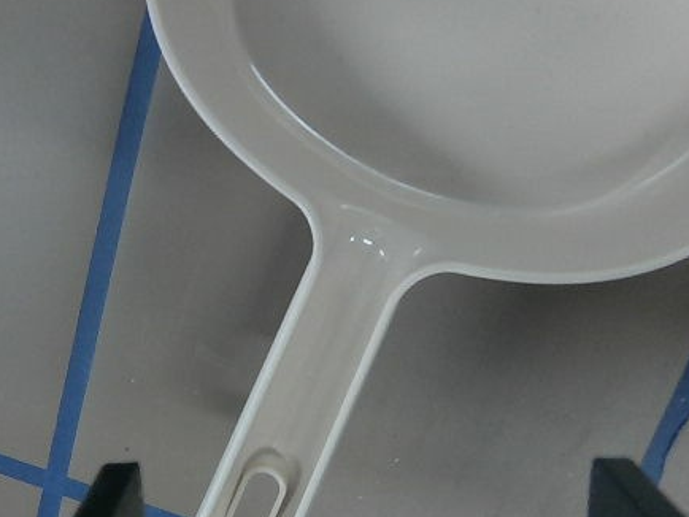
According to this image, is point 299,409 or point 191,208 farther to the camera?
point 191,208

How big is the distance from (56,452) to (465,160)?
217mm

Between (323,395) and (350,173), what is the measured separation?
91mm

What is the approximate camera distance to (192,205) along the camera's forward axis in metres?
0.296

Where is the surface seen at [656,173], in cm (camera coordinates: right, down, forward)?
(11.2, -3.0, 27.3)

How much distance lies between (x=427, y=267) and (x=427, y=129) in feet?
0.244

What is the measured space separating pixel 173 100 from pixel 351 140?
71mm

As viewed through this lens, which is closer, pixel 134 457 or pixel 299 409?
pixel 299 409

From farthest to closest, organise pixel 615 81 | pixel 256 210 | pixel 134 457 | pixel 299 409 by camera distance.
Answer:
pixel 134 457
pixel 256 210
pixel 615 81
pixel 299 409

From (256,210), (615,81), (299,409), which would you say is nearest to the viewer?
(299,409)

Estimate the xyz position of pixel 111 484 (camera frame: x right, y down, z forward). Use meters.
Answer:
(-0.042, 0.041, 0.130)

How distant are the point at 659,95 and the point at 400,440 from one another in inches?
6.45

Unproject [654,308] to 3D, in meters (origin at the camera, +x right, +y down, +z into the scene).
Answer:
(0.118, 0.019, 0.288)

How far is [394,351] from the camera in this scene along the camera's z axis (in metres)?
0.300

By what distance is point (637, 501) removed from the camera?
4.89 inches

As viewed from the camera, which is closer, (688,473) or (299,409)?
(299,409)

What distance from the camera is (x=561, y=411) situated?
0.983 ft

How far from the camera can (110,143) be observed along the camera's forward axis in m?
0.294

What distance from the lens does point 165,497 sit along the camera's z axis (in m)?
0.323

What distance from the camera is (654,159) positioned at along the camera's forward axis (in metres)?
0.274

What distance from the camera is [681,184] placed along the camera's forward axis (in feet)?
0.855

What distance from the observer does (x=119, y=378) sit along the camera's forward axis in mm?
313

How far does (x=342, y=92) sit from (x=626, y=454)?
0.182m
